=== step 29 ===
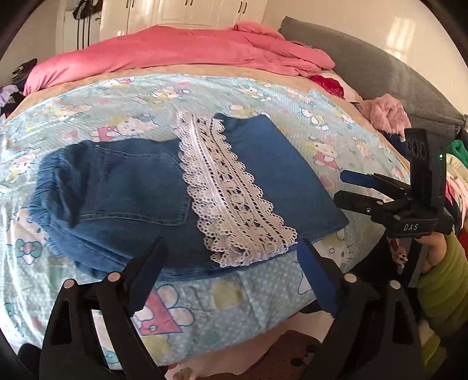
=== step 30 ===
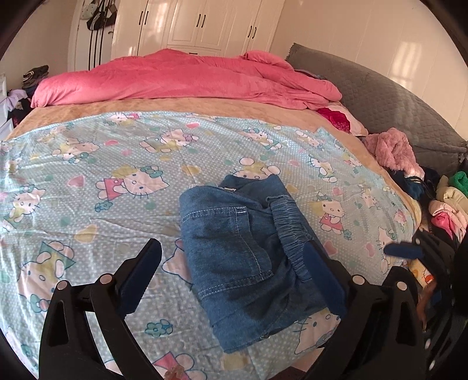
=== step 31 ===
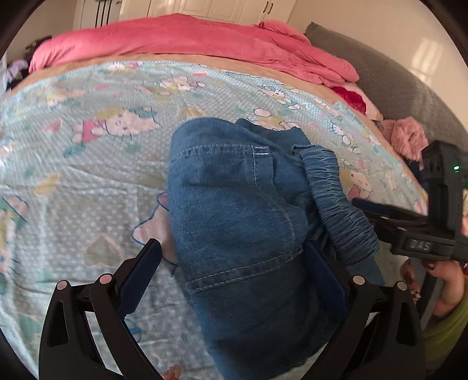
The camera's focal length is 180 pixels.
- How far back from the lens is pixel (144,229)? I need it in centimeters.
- roughly 11.8cm
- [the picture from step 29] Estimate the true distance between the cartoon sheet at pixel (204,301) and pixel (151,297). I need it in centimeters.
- roughly 4.5cm
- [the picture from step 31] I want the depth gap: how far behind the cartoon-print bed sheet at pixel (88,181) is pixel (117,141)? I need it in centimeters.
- roughly 3.9cm
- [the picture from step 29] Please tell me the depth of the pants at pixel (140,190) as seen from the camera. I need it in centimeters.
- roughly 16.3cm
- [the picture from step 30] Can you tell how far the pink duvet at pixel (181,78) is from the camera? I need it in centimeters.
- roughly 58.6cm
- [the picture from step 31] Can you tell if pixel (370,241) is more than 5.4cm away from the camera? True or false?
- true
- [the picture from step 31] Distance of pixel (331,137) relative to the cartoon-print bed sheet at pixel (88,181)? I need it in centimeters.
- roughly 41.2cm
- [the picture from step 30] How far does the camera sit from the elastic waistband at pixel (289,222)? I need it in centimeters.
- roughly 20.2cm
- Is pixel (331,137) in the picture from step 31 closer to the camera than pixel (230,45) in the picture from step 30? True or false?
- true
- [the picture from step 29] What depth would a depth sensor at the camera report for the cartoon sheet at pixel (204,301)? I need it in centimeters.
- roughly 13.0cm
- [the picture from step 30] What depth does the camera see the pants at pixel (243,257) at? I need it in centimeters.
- roughly 16.4cm
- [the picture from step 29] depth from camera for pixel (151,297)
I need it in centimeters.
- roughly 12.0cm
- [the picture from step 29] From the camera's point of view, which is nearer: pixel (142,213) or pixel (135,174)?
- pixel (142,213)
